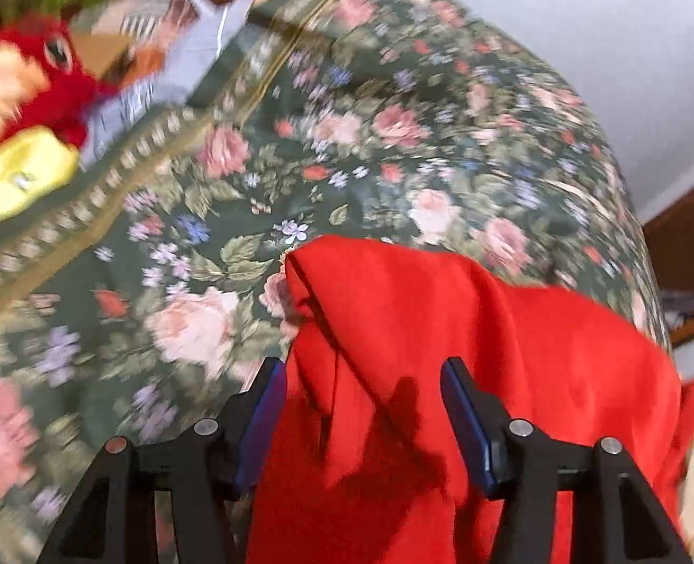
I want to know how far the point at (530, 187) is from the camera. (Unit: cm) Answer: Roughly 25.2 cm.
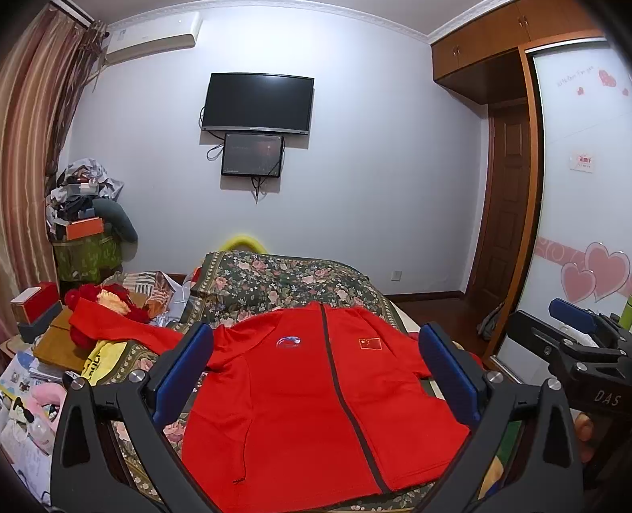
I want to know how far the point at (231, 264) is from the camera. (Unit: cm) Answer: Roughly 87.0 cm.
